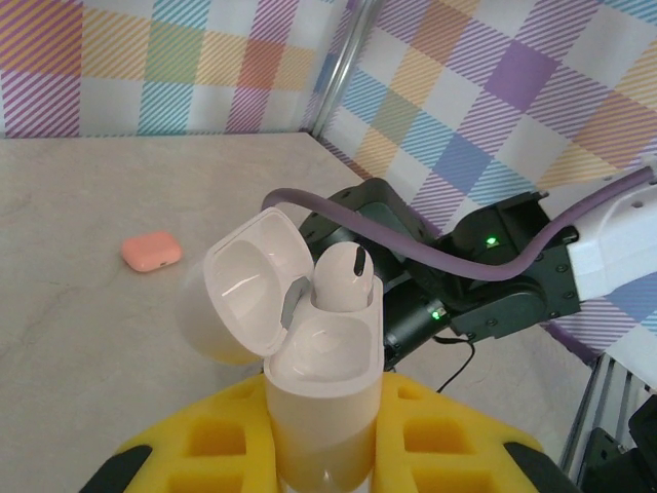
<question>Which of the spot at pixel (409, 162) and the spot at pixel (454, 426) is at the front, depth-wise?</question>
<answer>The spot at pixel (454, 426) is nearer.</answer>
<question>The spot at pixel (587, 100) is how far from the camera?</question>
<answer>I'd estimate 62.7cm.</answer>
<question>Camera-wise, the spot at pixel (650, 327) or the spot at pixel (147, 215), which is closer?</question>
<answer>That's the spot at pixel (147, 215).</answer>
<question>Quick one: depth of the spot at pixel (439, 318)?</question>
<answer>Around 28.0cm.</answer>
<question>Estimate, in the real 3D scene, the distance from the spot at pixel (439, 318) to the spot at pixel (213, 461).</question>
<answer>Roughly 24.3cm.</answer>
